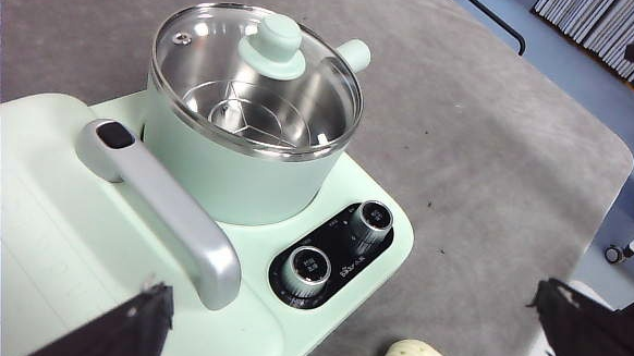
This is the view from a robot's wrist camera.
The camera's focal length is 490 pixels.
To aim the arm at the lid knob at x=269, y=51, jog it six centimetres left and three centimetres up.
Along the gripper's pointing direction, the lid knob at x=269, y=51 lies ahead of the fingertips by twenty-five centimetres.
